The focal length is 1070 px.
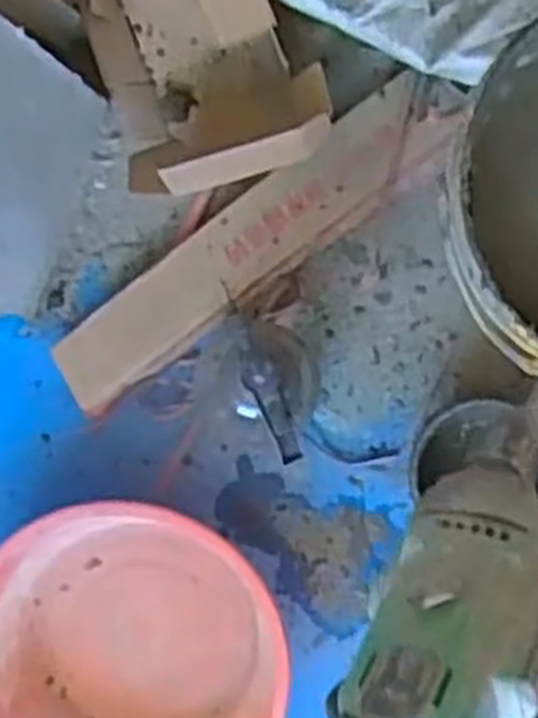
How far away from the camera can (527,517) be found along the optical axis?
0.629 meters

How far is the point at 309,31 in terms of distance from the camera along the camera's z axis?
3.913ft

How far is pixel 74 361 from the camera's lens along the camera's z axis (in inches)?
46.21

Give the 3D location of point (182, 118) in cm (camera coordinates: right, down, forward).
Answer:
(-9.4, -26.3, 119.8)

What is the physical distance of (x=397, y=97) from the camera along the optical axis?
1147 millimetres

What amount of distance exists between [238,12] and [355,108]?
15.4 centimetres

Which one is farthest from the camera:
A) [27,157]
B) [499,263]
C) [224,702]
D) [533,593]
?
[224,702]

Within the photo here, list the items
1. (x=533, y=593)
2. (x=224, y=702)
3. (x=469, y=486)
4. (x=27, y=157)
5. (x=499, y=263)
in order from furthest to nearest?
(x=224, y=702), (x=27, y=157), (x=499, y=263), (x=469, y=486), (x=533, y=593)

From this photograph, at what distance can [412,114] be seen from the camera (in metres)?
1.139

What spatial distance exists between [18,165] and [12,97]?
0.083 meters

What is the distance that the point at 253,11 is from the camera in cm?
112.3

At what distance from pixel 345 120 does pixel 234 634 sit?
574mm

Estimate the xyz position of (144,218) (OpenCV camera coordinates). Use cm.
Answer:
(-13.8, -15.7, 122.2)

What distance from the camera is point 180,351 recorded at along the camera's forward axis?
3.868ft

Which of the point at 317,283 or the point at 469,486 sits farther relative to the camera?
the point at 317,283

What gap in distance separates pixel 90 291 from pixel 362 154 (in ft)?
1.112

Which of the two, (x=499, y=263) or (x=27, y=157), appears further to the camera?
(x=27, y=157)

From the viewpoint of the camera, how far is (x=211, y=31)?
1172 mm

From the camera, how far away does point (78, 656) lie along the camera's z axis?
1.215m

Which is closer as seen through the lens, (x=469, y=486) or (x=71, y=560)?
(x=469, y=486)

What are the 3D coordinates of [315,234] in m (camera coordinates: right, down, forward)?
(0.051, -0.134, 1.163)

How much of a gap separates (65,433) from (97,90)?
37.5cm

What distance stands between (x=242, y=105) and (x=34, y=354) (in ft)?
1.173
